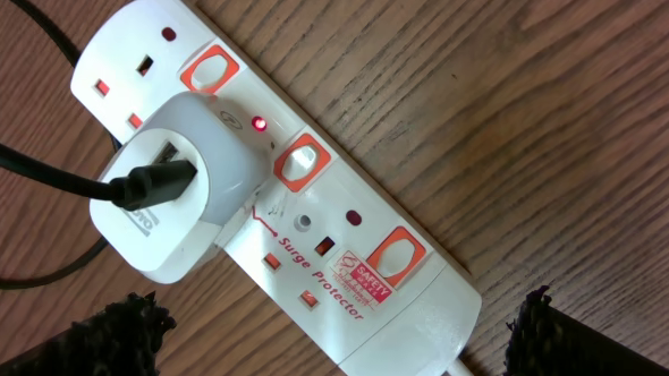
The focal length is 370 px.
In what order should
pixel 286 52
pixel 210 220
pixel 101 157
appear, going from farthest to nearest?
1. pixel 101 157
2. pixel 286 52
3. pixel 210 220

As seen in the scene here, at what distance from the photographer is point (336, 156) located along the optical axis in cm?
15.2

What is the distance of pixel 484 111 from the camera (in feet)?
0.508

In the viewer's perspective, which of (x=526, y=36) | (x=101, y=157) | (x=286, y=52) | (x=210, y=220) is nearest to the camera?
(x=210, y=220)

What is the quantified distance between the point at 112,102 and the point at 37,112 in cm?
7.8

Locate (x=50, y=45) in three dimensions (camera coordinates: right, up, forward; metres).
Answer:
(-0.152, 0.076, 0.196)

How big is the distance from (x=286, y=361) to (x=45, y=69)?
0.204m

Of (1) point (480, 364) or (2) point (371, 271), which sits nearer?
(2) point (371, 271)

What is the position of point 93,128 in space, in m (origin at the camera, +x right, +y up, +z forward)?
(-0.130, 0.032, 0.198)

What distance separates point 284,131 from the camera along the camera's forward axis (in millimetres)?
152

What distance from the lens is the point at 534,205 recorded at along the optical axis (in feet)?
0.512

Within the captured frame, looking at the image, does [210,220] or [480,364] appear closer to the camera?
[210,220]

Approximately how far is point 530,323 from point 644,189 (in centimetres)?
10.3

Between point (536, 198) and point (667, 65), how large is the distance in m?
0.069

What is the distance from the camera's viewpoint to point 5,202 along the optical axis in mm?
220

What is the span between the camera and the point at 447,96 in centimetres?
15.7

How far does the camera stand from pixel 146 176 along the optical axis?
0.107 meters

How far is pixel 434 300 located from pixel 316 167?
7.1 cm

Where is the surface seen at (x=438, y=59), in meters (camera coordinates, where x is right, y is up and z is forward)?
(0.044, 0.055, 0.155)

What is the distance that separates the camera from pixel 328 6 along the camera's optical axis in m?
0.162

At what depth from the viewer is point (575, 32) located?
14.3 centimetres

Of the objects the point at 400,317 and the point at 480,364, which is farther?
the point at 480,364

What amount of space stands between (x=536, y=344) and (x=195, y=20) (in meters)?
0.168
